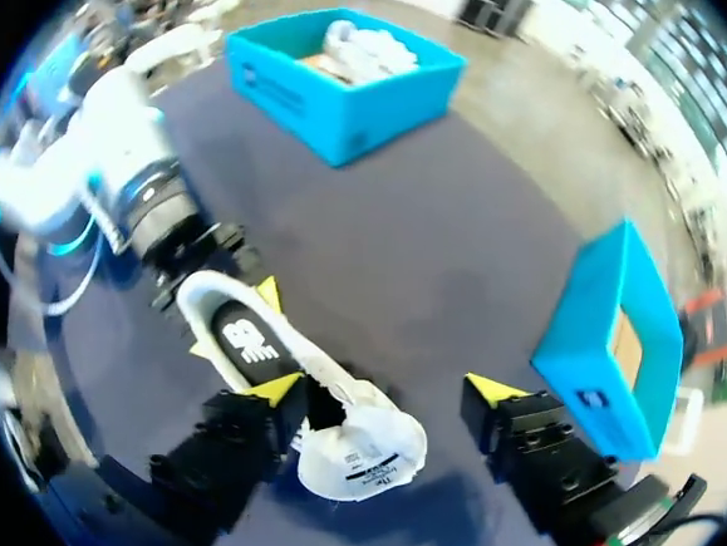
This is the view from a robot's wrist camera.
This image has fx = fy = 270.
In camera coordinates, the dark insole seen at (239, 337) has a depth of 24.4 cm.
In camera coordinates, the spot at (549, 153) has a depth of 176.9 cm.
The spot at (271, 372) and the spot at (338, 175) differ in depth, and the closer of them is the spot at (271, 372).
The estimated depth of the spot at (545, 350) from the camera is 30.3 cm.
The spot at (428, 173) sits 40.2 cm from the camera.
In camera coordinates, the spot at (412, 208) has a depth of 37.2 cm.
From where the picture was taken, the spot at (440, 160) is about 41.8 cm away.
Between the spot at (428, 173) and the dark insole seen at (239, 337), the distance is 36.1 cm.
